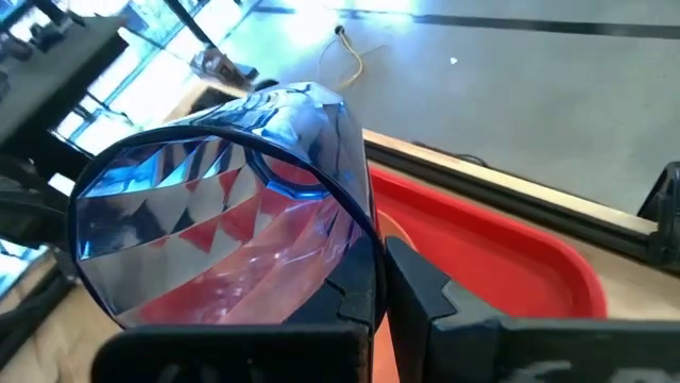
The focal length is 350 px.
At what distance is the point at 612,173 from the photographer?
1.159 meters

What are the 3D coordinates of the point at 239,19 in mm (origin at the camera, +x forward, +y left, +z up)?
(3117, 972, 1565)

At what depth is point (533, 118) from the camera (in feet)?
4.555

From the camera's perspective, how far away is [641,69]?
131.8 centimetres

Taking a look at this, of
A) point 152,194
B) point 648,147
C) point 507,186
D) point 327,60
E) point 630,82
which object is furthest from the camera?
point 327,60

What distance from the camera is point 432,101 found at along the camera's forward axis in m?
1.646

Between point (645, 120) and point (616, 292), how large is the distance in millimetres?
1277

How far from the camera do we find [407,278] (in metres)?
0.076

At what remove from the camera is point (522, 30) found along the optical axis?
1.659 m

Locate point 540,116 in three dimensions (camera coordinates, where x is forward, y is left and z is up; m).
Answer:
(1.380, -0.779, 0.304)

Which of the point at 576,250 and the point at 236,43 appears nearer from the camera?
the point at 576,250

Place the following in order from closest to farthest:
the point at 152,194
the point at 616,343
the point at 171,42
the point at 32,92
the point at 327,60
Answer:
the point at 616,343 < the point at 152,194 < the point at 32,92 < the point at 327,60 < the point at 171,42

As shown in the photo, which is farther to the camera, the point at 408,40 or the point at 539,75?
the point at 408,40

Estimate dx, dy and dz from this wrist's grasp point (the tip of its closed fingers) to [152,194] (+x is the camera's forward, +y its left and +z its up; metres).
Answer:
(0.024, 0.086, 0.018)

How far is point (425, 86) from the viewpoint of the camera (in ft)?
5.634

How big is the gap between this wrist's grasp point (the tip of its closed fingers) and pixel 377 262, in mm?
20

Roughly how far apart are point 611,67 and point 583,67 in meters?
0.093

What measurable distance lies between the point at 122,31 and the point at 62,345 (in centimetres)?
79.3

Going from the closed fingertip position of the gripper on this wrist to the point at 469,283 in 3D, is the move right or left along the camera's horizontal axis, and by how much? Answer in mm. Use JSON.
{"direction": "right", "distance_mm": 114}

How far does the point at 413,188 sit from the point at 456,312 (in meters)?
0.356

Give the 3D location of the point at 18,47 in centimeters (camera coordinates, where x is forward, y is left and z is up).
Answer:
(100.2, 96.0, 42.3)

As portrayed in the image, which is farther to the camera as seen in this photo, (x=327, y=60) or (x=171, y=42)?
(x=171, y=42)

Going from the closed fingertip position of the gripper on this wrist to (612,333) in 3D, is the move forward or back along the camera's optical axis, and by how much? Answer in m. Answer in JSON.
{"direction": "back", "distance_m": 0.074}

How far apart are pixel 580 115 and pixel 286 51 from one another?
1.913 meters

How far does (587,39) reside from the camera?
148.8cm

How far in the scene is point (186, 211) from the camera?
0.139 metres

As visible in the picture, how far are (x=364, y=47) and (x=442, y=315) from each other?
7.311 feet
